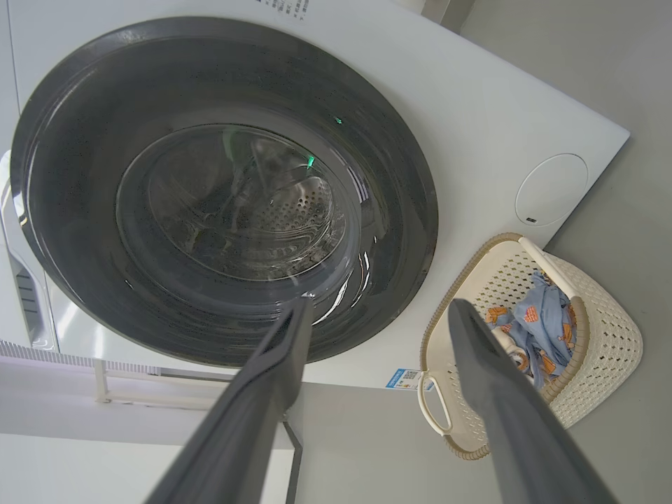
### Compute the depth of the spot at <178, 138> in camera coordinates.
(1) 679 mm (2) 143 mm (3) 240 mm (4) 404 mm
4

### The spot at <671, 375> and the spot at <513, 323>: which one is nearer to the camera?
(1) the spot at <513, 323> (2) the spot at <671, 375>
2

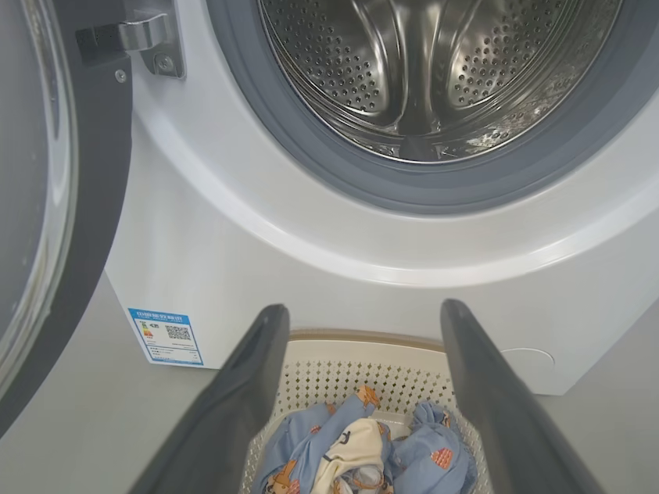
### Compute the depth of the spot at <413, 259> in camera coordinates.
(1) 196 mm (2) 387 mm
2

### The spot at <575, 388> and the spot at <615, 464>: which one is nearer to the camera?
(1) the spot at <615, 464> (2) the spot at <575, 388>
1

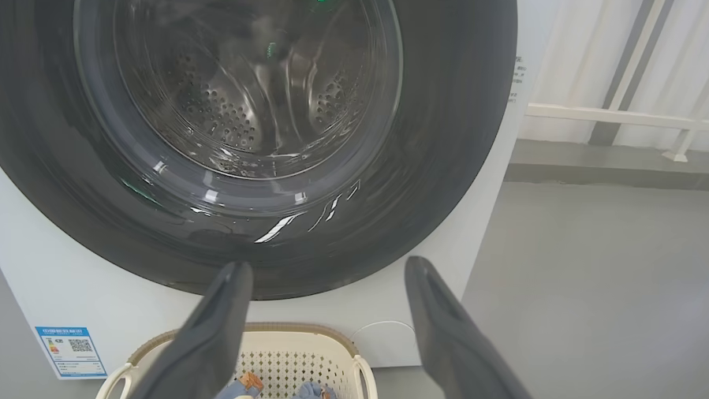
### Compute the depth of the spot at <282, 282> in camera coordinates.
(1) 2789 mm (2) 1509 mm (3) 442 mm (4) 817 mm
3

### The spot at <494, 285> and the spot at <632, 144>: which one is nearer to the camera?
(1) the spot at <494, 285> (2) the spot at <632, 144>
1

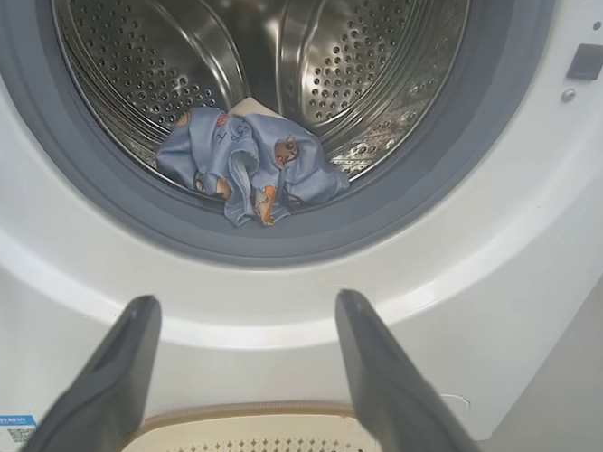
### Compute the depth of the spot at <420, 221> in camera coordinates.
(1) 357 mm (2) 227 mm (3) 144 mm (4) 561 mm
1

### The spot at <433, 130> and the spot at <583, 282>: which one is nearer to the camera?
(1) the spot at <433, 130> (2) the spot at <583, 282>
1

